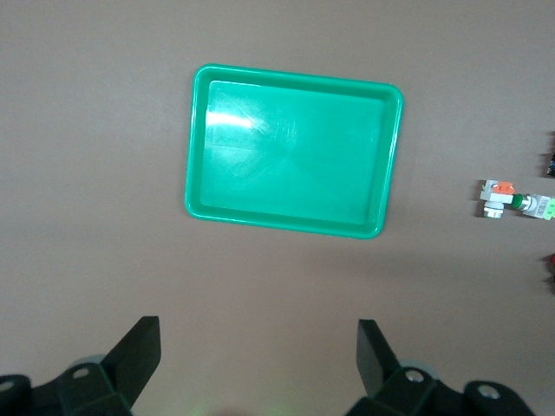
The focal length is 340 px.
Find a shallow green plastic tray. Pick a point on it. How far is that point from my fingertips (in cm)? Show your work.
Where the fingertips would meet: pixel (259, 338), depth ≈ 16.4 cm
Shallow green plastic tray: pixel (291, 151), depth ≈ 57.2 cm
Ahead = object depth − fingertip depth = 57.2 − 16.4 = 40.8 cm
Right of the fingertips ≈ 3.0 cm
Down from the fingertips ≈ -16.5 cm
Total distance = √(ahead² + right² + down²) = √(40.8² + 3.0² + (-16.5)²) = 44.1 cm
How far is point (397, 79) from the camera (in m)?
0.548
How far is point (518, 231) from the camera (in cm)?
58.6
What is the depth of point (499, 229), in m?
0.586
